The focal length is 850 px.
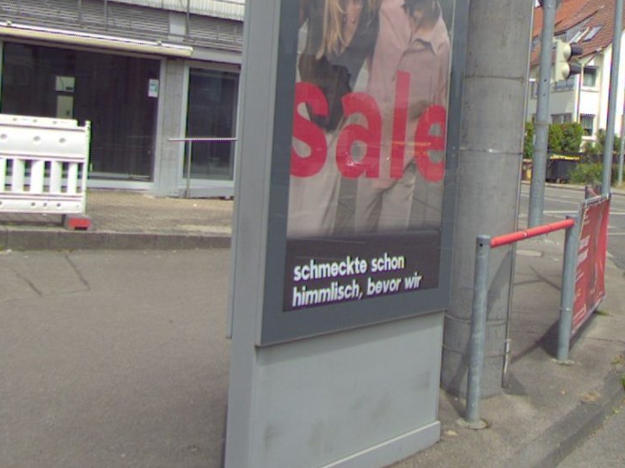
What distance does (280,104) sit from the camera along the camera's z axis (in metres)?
3.11

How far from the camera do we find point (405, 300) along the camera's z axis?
731 cm

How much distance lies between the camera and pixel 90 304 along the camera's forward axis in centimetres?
650

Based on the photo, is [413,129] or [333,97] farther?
[413,129]

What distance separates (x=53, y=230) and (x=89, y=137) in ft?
3.45

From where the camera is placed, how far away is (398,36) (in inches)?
146

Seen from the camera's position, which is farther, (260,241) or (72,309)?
(72,309)

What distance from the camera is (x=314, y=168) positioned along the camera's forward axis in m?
3.34

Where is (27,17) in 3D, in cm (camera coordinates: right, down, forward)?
(-454, -333, 1351)

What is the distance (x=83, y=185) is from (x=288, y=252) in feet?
20.7

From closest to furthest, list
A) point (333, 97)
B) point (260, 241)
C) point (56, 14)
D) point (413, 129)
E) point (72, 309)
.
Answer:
point (260, 241) < point (333, 97) < point (413, 129) < point (72, 309) < point (56, 14)

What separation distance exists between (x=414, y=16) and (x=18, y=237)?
5.99m

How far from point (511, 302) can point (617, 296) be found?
1419 mm

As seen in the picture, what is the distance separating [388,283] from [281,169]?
494cm

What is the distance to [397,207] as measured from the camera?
383 cm

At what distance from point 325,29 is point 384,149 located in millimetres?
642

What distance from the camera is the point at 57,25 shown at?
44.1 feet

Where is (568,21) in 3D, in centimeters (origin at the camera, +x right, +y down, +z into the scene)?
(1785, -1423, 5831)

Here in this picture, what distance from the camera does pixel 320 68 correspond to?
10.8 ft

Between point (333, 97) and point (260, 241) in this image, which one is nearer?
point (260, 241)

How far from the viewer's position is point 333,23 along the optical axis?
3337mm

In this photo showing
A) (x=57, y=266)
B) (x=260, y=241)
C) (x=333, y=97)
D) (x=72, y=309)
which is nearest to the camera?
(x=260, y=241)

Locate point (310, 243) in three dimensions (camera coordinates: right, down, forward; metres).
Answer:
(-0.01, 0.03, 3.33)
